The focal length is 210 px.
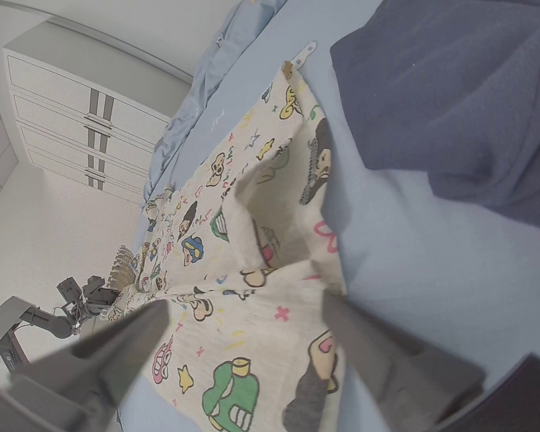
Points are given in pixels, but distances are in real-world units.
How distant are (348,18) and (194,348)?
0.319 metres

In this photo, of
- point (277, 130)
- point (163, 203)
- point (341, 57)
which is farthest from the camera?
point (163, 203)

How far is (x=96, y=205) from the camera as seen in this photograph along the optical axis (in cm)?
205.4

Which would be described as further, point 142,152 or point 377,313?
point 142,152

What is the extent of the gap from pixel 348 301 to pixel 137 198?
8.507 feet

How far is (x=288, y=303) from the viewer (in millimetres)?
100

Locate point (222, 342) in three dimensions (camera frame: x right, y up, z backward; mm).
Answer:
(-29, -84, -123)

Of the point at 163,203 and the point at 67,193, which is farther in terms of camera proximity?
the point at 67,193

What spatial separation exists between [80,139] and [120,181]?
0.639m

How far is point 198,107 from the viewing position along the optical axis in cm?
57.3

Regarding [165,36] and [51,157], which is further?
[51,157]

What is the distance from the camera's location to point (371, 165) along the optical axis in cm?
9.2

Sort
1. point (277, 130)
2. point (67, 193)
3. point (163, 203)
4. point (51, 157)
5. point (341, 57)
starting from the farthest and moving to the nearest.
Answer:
point (67, 193) → point (51, 157) → point (163, 203) → point (277, 130) → point (341, 57)

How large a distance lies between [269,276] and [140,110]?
1528 millimetres

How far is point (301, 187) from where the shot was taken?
124 mm

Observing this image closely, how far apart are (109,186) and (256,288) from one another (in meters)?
2.533

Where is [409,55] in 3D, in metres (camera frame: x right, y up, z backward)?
(0.070, 0.073, -0.072)

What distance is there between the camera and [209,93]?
0.527 meters

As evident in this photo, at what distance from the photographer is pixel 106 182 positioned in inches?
71.14

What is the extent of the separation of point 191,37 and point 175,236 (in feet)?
5.255

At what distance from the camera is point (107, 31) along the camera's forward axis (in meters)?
0.883

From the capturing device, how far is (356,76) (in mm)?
104

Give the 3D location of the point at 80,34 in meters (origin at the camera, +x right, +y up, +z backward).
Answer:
(-1.427, 1.396, -0.800)
